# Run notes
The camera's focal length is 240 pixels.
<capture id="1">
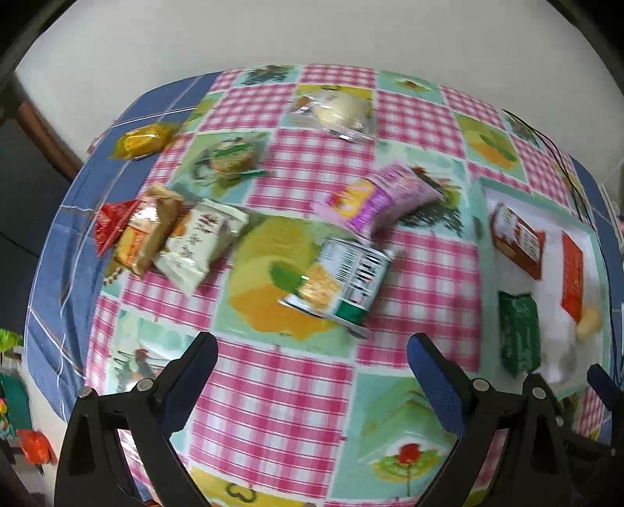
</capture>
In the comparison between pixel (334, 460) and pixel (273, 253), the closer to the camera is pixel (334, 460).
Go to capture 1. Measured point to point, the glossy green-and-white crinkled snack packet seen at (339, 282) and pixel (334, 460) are one hundred forty-four millimetres apart.
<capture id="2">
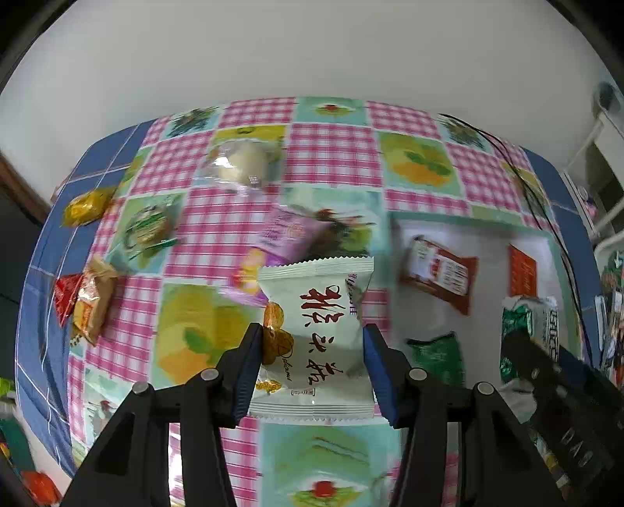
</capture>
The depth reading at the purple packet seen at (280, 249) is two hundred two millimetres.
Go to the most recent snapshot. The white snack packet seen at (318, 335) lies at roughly one hundred thirteen millimetres from the camera.
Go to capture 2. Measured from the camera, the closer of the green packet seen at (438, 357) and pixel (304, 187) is the green packet seen at (438, 357).
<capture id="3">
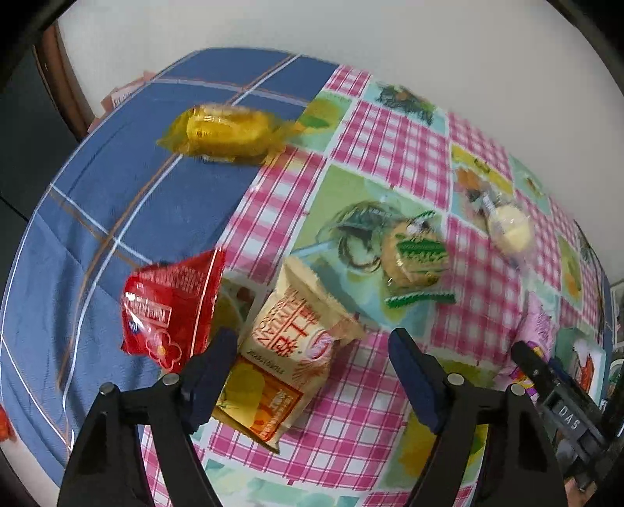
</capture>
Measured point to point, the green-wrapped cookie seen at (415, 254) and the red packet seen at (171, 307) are one hundred fifty-six millimetres apart.
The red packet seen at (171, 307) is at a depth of one hundred two millimetres.
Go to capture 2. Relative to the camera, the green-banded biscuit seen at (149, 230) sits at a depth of two hundred thirty-two millimetres.
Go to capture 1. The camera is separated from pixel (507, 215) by one hundred eighty-two millimetres.
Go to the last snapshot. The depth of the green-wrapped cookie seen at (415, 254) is one hundred fifty-eight millimetres.
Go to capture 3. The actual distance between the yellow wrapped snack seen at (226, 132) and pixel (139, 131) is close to one hundred forty-eight millimetres.
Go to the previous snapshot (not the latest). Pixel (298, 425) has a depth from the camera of one hundred seventy-seven millimetres.
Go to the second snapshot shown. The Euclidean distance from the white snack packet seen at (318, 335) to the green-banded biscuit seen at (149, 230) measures two hundred thirty-seven millimetres.
